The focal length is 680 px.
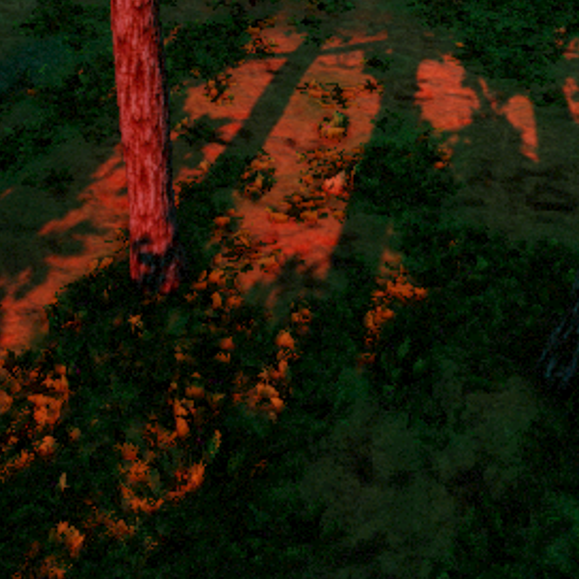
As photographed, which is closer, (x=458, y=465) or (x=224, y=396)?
(x=458, y=465)

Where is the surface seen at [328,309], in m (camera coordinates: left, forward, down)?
(-0.56, 9.68, 0.21)

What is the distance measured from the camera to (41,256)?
34.1 ft

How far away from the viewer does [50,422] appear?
840 cm

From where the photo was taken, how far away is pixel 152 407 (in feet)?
28.0

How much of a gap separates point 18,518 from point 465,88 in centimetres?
1154

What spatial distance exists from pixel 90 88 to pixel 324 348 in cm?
793

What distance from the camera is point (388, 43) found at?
52.3ft

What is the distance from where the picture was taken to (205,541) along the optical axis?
24.6 feet

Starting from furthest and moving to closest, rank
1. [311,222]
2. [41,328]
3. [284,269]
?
[311,222] > [284,269] > [41,328]

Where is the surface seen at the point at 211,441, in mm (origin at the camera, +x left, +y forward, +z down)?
(820, 7872, 1554)

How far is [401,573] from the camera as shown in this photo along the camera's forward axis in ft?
23.7

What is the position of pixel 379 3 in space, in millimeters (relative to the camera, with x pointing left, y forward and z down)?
(-2496, 17583, -7908)

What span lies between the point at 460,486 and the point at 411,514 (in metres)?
0.63

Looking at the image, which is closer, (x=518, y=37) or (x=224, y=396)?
(x=224, y=396)

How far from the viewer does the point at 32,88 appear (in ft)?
44.9

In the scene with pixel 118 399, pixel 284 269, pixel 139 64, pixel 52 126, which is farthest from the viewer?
pixel 52 126

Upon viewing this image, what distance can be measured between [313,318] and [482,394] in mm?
2360

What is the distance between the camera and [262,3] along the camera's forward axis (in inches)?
691

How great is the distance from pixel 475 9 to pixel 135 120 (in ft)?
40.7

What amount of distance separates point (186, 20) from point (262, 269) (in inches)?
369

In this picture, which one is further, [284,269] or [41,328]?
[284,269]

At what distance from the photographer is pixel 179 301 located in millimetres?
9854
